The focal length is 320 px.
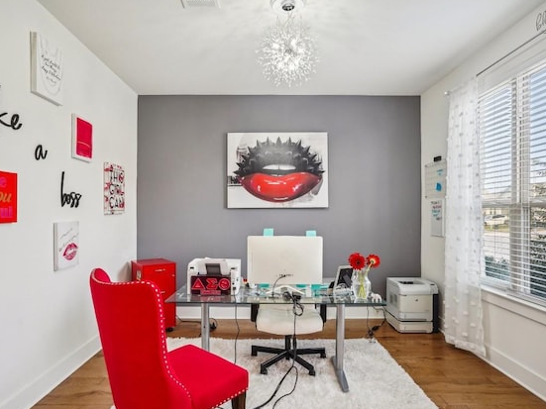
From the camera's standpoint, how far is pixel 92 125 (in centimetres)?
283

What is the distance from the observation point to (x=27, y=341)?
6.63 ft

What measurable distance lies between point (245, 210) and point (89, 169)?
1.68 metres

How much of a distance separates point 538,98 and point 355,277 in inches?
72.2

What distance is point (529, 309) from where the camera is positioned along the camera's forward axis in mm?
2255

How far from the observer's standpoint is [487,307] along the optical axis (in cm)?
268

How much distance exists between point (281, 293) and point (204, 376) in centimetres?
87

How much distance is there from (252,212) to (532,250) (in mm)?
2607

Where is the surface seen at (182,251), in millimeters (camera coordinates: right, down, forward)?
(-1082, 558, 3782)

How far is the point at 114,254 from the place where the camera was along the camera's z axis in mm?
3198

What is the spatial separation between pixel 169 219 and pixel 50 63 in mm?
1990

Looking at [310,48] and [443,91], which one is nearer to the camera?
[310,48]

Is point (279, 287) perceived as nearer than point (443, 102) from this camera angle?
Yes

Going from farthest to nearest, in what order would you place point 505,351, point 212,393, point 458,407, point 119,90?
point 119,90
point 505,351
point 458,407
point 212,393

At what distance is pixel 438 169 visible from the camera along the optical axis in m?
3.44

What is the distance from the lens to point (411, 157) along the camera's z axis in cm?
383

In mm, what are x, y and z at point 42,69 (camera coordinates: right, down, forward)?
(-1560, -910, 2129)

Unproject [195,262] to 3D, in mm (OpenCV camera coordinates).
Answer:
(-584, 440, 2381)

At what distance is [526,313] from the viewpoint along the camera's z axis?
2.28 meters

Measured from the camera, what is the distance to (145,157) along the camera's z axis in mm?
3792

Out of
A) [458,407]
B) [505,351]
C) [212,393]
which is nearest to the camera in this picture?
[212,393]

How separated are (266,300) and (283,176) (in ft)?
6.02

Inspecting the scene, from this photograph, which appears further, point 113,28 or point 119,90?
point 119,90
